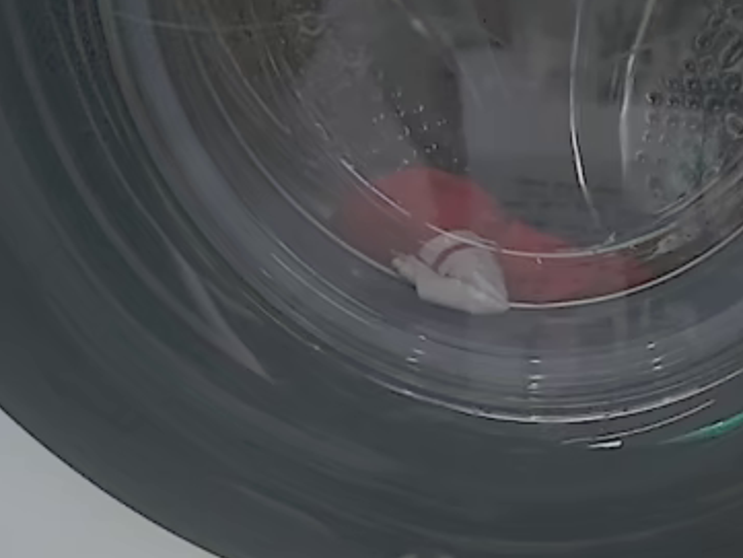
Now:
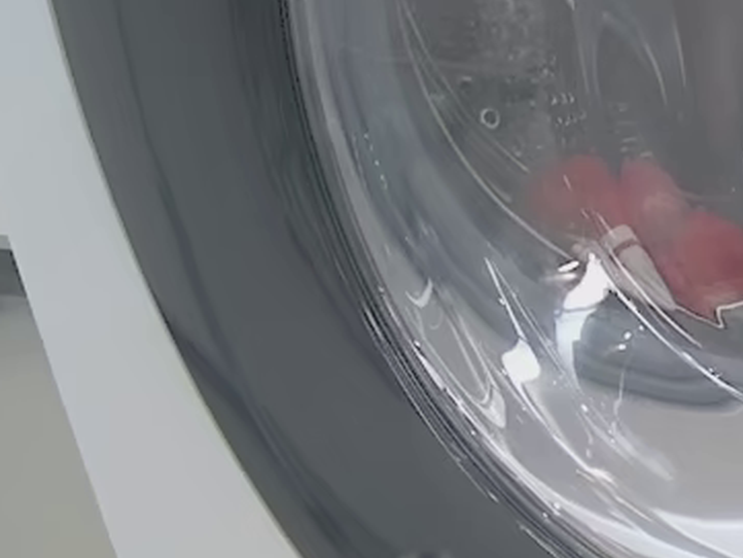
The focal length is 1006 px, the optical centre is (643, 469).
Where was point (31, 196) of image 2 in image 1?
out of view
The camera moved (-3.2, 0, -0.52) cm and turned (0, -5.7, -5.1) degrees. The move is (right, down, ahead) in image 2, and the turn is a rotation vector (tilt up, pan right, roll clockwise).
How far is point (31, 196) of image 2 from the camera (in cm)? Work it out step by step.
Match in image 1: out of view, so can't triangulate
Depth ≈ 39.9 cm
